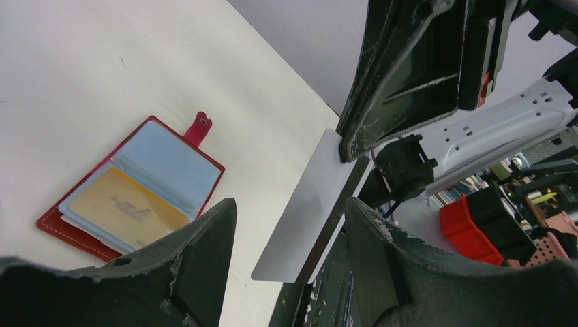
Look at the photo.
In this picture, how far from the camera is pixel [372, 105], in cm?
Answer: Approx. 15.0 centimetres.
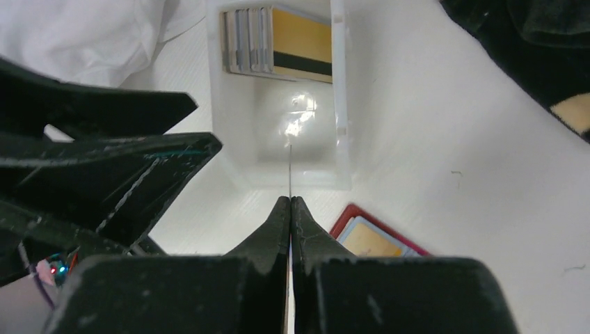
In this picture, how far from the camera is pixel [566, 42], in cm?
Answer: Approx. 24.7 centimetres.
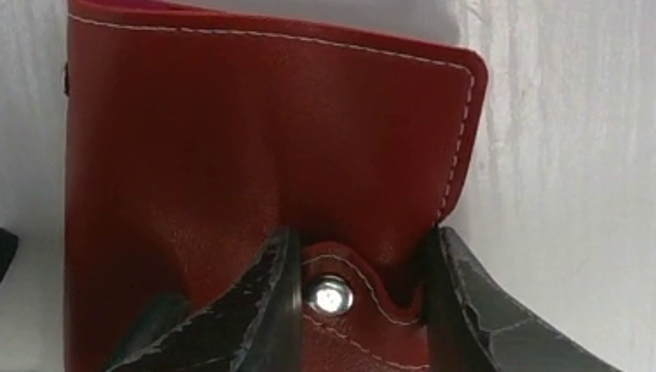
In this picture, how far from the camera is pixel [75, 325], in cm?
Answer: Approx. 16.3 centimetres.
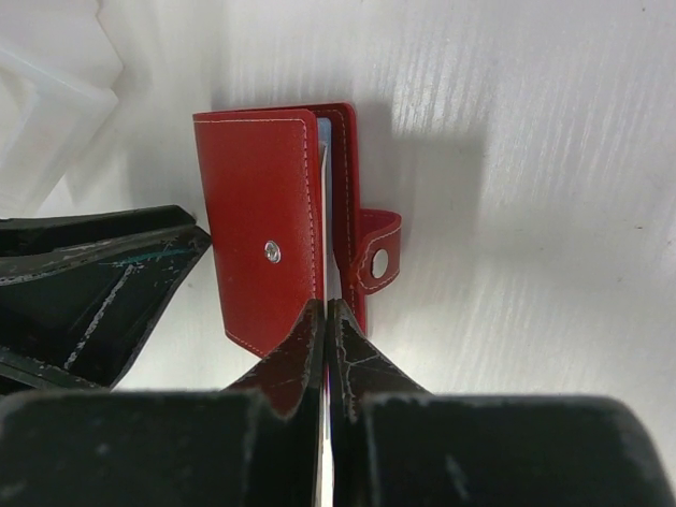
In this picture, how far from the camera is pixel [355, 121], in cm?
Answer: Approx. 16.7 centimetres.
